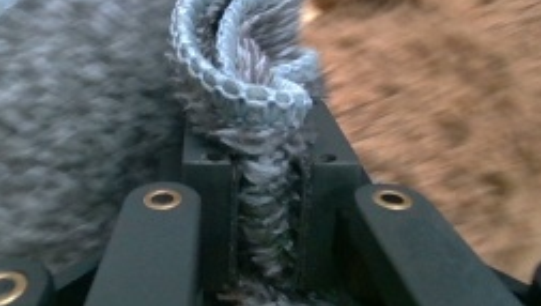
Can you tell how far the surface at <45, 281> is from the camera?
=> 6.0 centimeters
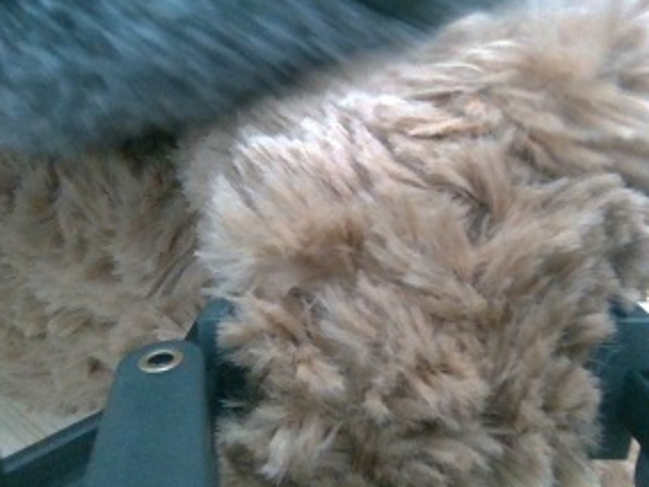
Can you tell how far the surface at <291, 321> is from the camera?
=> 8.3 centimeters
